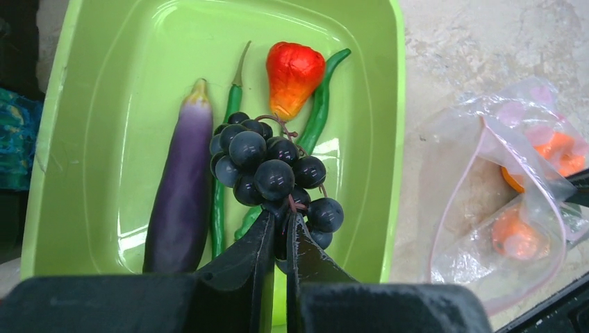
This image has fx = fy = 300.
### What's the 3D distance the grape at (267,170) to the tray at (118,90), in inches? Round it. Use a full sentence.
From the grape at (267,170) to the tray at (118,90) it is 9 in.

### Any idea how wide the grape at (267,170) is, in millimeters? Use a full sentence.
The span of the grape at (267,170) from edge to edge is 18 mm.

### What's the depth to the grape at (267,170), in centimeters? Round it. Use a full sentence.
From the lens, the grape at (267,170) is about 13 cm away.

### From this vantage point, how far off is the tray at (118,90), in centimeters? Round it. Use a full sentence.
The tray at (118,90) is at a depth of 28 cm.

